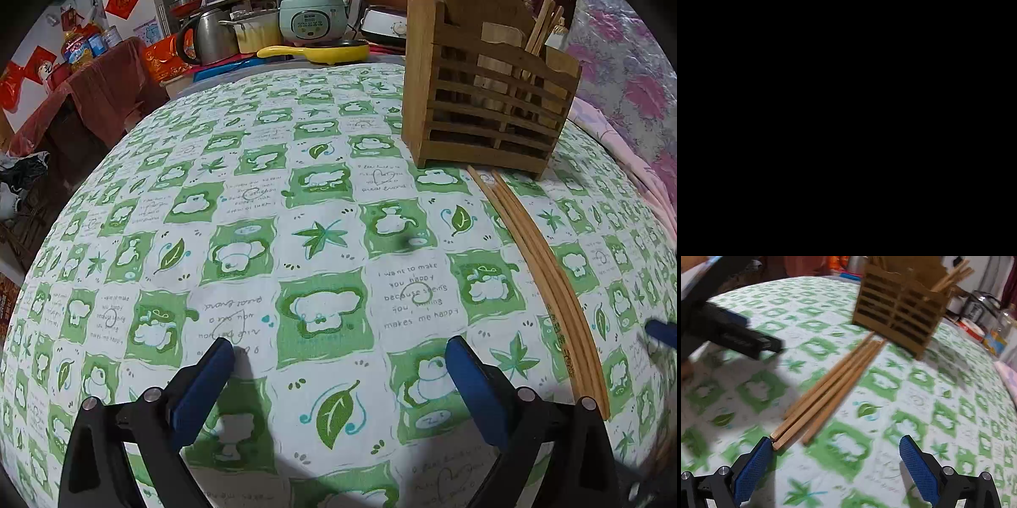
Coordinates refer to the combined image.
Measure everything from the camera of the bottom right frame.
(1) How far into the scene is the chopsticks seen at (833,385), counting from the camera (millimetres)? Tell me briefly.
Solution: About 163 mm from the camera.
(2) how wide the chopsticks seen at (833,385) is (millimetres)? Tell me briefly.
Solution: roughly 33 mm
